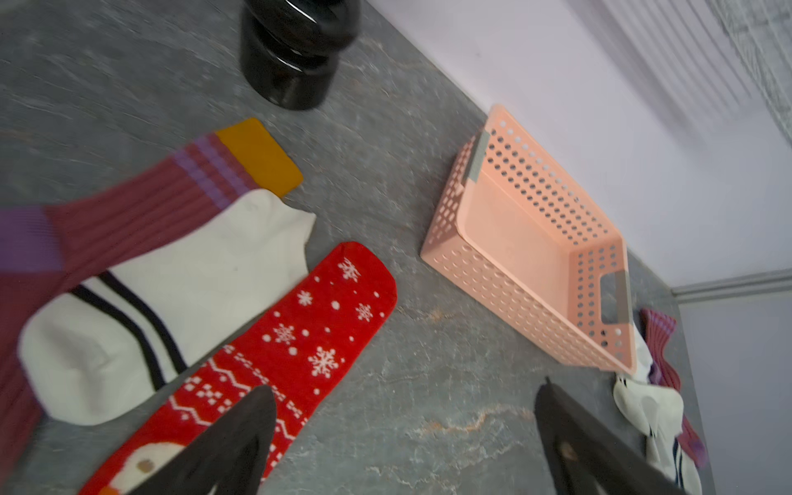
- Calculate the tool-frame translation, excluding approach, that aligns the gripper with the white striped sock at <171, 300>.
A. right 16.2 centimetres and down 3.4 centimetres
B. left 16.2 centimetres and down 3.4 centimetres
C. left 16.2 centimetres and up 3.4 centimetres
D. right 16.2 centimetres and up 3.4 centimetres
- B. left 16.2 centimetres and down 3.4 centimetres
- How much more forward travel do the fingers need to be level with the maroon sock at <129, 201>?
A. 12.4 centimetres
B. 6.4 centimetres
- A. 12.4 centimetres
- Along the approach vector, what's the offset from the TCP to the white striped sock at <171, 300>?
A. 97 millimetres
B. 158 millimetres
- A. 97 millimetres
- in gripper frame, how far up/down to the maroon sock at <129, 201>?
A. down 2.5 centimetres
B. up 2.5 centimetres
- B. up 2.5 centimetres
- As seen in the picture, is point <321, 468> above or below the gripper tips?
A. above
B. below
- B. below
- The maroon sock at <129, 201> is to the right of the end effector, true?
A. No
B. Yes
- A. No
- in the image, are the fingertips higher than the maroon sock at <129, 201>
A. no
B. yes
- A. no
